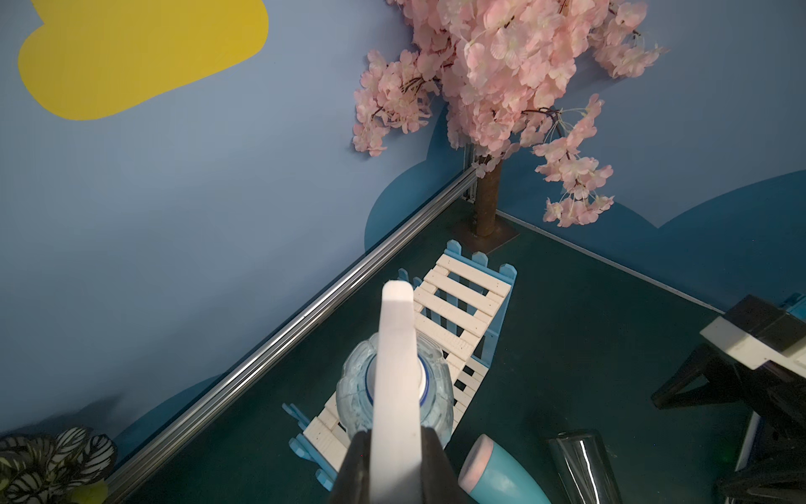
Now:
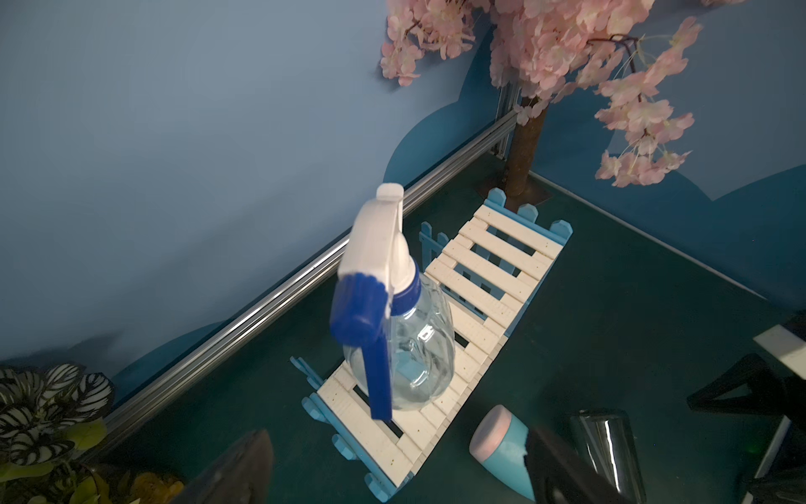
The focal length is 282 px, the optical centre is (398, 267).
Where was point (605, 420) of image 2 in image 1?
[580, 439]
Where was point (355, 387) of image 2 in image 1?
[337, 425]
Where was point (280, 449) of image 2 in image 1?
[276, 498]
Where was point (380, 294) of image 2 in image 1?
moved
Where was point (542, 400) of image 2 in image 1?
[523, 426]
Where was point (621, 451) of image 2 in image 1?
[597, 470]
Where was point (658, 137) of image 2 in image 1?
[587, 185]
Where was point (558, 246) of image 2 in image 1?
[507, 285]
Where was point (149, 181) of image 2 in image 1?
[157, 256]
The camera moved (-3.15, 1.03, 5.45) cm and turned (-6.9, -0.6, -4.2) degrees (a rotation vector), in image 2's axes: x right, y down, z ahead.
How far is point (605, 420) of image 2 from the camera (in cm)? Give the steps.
Match in image 1: (580, 439)
Lens distortion: small, but non-square pixels can throw off triangulation
Depth ~ 38.3 cm
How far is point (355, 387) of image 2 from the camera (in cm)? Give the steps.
Match in image 1: (337, 425)
Lens distortion: small, but non-square pixels can throw off triangulation
Depth ~ 26.3 cm
